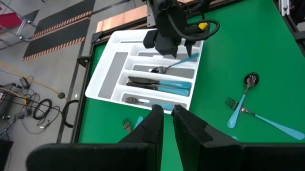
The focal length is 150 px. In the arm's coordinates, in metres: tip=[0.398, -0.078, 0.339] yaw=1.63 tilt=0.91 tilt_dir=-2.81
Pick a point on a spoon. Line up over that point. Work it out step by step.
Spoon: pixel (243, 95)
Going straight down, the gripper lands at: (203, 157)
Error right in the picture: about 0.127 m
Error up in the picture: about 0.146 m
Picture right, in the arm's axes = (cos(yaw), sin(yaw)) = (cos(1.63), sin(1.63)) = (-0.059, 0.998)
Picture up, in the arm's axes = (-sin(yaw), cos(yaw)) = (-0.998, -0.059)
Move = error right * picture right + error up * picture up = 0.127 * (-0.059, 0.998) + 0.146 * (-0.998, -0.059) = (-0.153, 0.118) m
New position = tip + move = (0.398, -0.078) + (-0.153, 0.118) = (0.245, 0.040) m
Distance to move = sqrt((-0.153)^2 + 0.118^2) = 0.193 m
Already lined up (within 0.02 m)? 0.193 >= 0.02, so no
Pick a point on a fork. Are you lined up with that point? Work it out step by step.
Fork: pixel (136, 101)
Going straight down, the gripper lands at: (203, 157)
Error right in the picture: about -0.184 m
Error up in the picture: about 0.173 m
Picture right, in the arm's axes = (cos(yaw), sin(yaw)) = (cos(1.63), sin(1.63)) = (-0.059, 0.998)
Picture up, in the arm's axes = (-sin(yaw), cos(yaw)) = (-0.998, -0.059)
Move = error right * picture right + error up * picture up = -0.184 * (-0.059, 0.998) + 0.173 * (-0.998, -0.059) = (-0.162, -0.194) m
New position = tip + move = (0.398, -0.078) + (-0.162, -0.194) = (0.236, -0.272) m
Distance to move = sqrt((-0.162)^2 + (-0.194)^2) = 0.253 m
Lined up (within 0.02 m)? 0.253 >= 0.02, so no
